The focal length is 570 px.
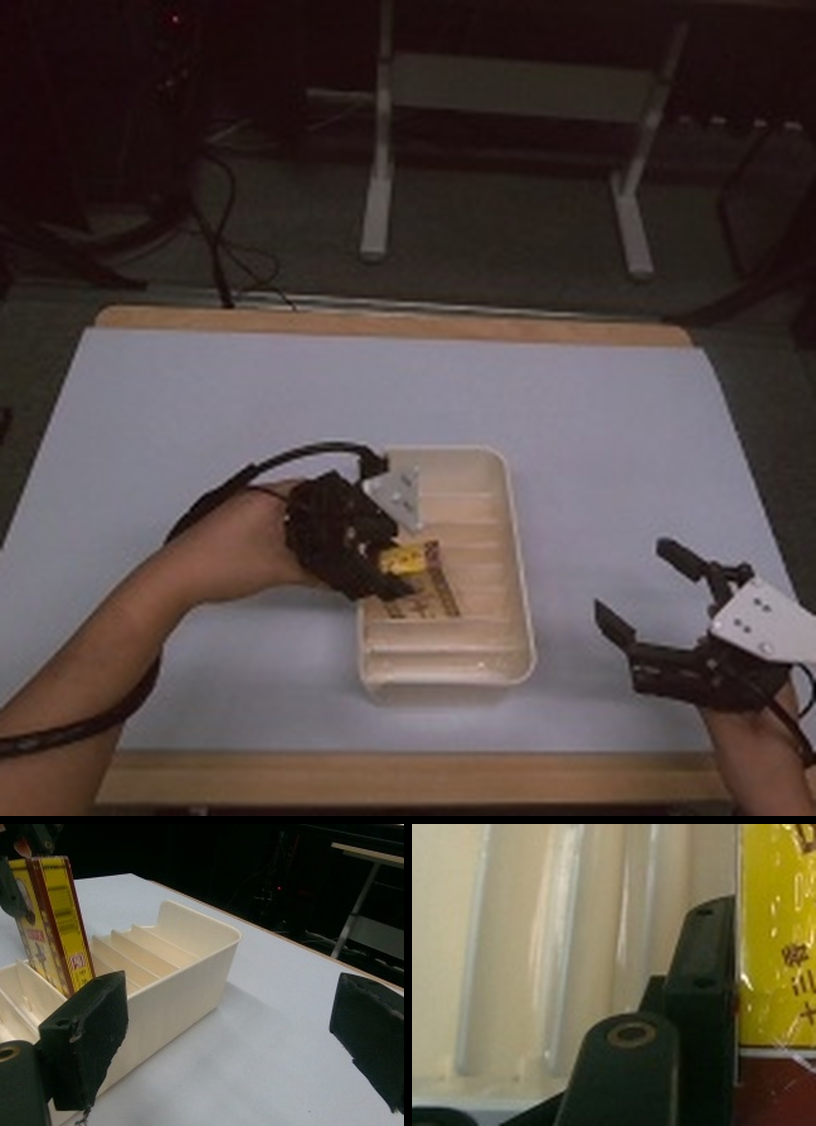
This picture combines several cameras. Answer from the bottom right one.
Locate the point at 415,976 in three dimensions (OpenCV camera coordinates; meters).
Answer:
(-0.057, 0.000, 0.187)

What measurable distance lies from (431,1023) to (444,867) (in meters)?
0.050

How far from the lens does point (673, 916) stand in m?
0.200

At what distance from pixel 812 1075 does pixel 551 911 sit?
6.23 inches

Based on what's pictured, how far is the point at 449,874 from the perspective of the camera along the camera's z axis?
199 mm

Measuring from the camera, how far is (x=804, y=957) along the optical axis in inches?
2.93

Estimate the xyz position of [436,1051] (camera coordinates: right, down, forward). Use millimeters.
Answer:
(-52, 23, 192)

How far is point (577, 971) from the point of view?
185mm

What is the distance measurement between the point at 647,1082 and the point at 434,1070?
13.7 centimetres

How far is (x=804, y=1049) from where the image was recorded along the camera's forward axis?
0.077m

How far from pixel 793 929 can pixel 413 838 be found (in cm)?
14.4

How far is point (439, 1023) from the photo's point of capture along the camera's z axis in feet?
0.636

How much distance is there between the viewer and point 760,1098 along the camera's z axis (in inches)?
3.14

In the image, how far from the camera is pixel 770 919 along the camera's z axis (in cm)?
7.5

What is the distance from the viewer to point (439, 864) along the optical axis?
195 mm

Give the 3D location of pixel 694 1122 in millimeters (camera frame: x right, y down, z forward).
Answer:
(12, 21, 81)
